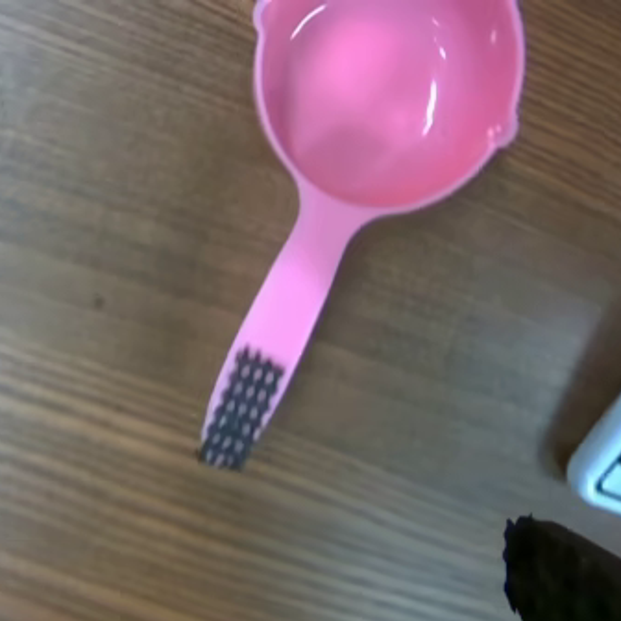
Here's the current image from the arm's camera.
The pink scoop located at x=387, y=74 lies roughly 15 cm from the fingertips.
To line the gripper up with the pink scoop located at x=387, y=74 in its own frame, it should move 5 cm right and 6 cm up.
